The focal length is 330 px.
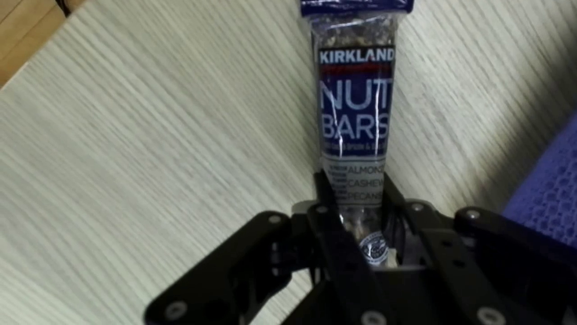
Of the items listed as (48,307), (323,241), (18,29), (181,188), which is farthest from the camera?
(18,29)

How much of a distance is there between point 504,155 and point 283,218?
0.125 m

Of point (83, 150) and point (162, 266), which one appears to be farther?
point (162, 266)

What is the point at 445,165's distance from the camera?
0.172 m

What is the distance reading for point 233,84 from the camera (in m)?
0.158

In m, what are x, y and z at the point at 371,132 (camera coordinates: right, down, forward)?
(0.033, -0.011, 0.135)

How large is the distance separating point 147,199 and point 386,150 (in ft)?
0.413

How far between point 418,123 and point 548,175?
60 mm

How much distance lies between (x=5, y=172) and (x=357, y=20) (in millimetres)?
191

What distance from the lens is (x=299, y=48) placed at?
15.3 centimetres

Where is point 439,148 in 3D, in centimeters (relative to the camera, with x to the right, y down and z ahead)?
(7.6, -0.5, 16.9)

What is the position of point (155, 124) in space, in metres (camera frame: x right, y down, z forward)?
(-0.068, -0.017, 0.164)

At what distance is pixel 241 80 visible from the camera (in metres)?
0.158

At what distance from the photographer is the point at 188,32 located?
15.1 centimetres

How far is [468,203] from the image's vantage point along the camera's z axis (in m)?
0.178

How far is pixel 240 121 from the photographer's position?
0.164 meters

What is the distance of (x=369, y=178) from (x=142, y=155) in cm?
11.4

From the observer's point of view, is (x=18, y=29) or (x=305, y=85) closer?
(x=305, y=85)

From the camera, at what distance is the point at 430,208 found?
0.411ft

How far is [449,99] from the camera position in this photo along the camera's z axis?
0.161 meters

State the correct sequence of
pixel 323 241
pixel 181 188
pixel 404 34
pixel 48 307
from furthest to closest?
1. pixel 48 307
2. pixel 181 188
3. pixel 404 34
4. pixel 323 241

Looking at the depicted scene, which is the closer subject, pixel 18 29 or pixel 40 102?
pixel 40 102

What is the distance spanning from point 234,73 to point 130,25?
0.051 meters
